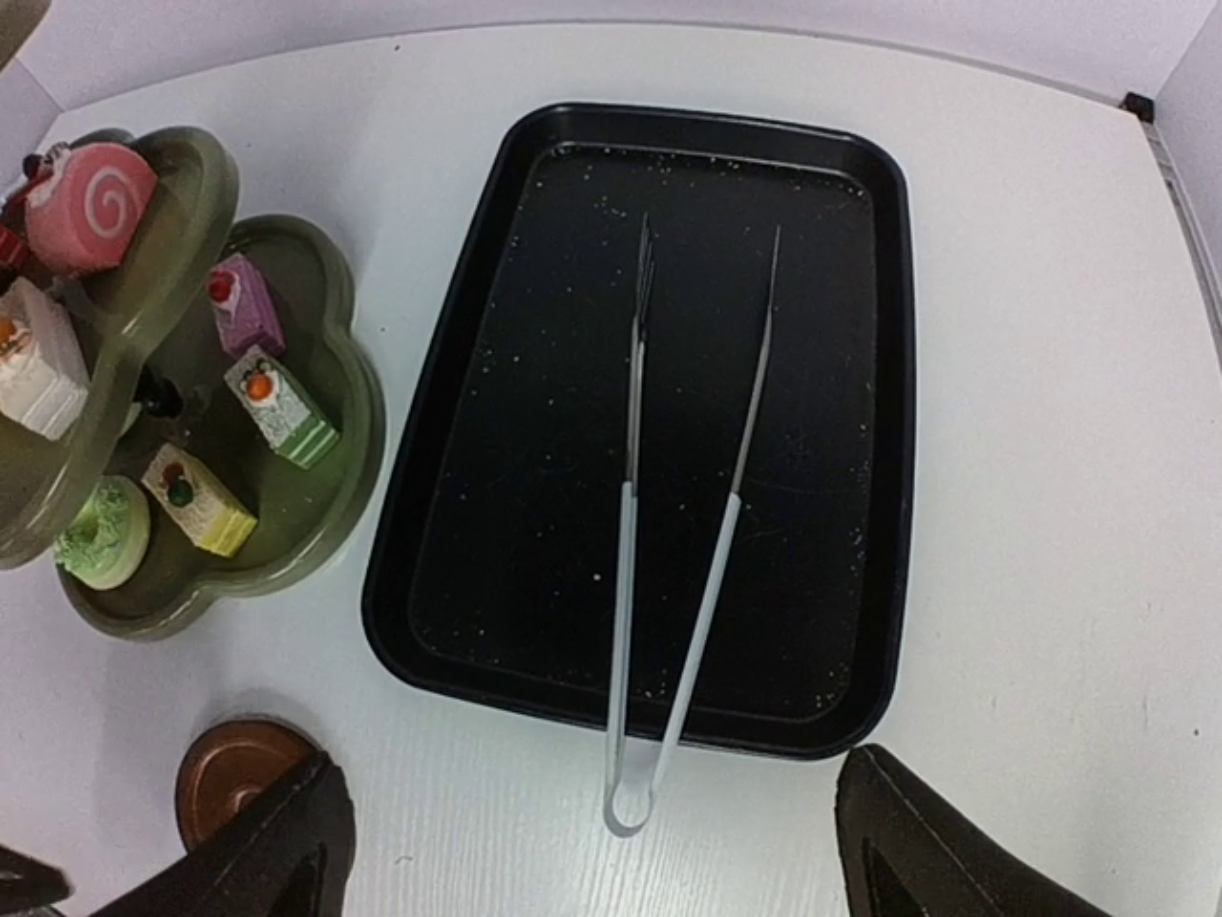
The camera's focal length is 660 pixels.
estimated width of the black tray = 0.24 m
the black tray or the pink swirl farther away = the black tray
